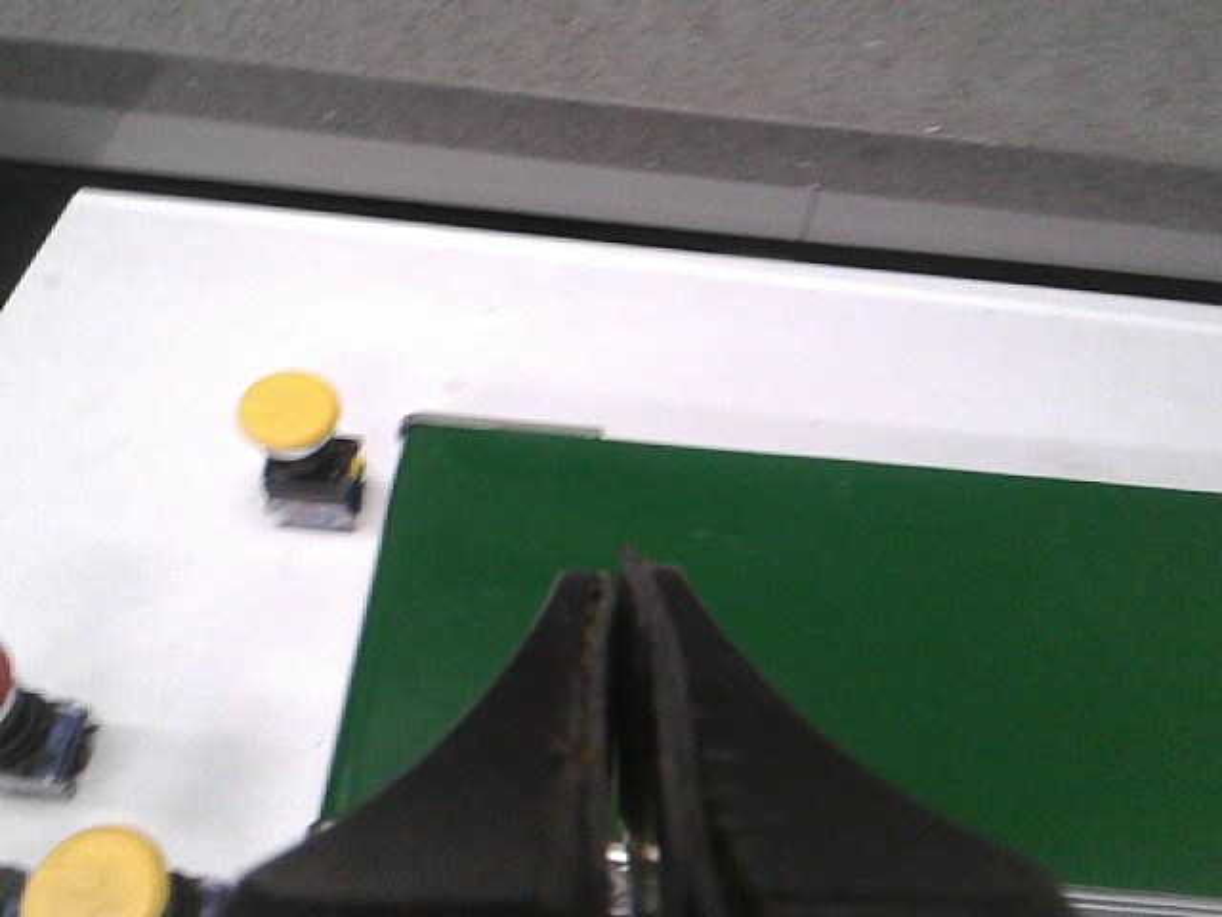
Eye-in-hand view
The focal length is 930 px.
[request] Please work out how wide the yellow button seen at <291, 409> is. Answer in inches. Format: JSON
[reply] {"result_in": 1.4}
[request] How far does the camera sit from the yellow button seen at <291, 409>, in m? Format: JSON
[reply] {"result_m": 0.362}
